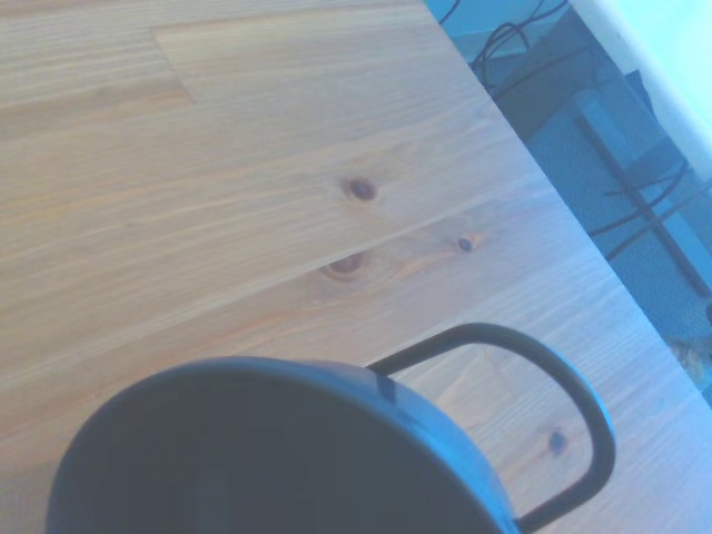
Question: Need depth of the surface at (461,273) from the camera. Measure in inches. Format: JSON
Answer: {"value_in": 13.0}

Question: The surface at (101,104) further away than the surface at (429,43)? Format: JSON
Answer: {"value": false}

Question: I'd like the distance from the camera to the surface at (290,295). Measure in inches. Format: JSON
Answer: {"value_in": 11.2}

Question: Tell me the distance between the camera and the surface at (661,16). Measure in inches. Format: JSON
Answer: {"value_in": 20.5}

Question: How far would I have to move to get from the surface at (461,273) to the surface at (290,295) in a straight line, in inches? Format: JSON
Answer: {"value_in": 3.6}

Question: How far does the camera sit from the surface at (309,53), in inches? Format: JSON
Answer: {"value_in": 14.1}

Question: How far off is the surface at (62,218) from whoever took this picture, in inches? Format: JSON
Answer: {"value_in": 10.1}

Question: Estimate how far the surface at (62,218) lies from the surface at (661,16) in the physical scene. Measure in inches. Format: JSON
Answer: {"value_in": 18.2}

